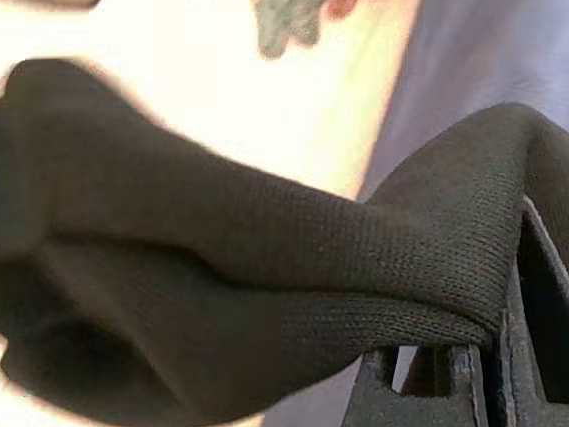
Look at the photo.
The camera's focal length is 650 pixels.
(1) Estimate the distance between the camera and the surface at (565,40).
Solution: 35.9 centimetres
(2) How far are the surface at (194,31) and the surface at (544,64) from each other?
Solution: 74.3 centimetres
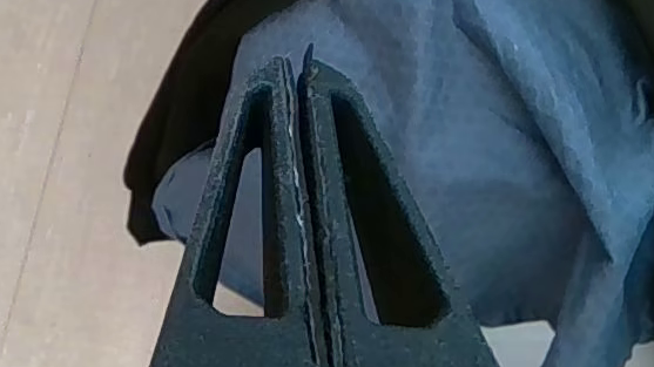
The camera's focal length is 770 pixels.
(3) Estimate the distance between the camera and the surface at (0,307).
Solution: 85.7 centimetres
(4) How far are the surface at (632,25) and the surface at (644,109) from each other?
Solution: 3.7 centimetres
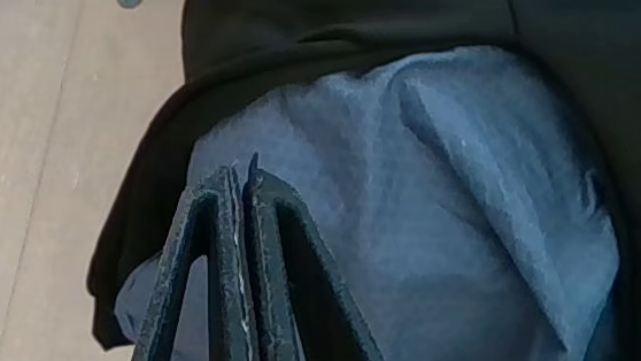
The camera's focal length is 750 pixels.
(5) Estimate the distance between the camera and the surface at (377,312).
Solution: 34.2 centimetres
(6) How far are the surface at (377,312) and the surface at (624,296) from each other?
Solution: 11.0 centimetres
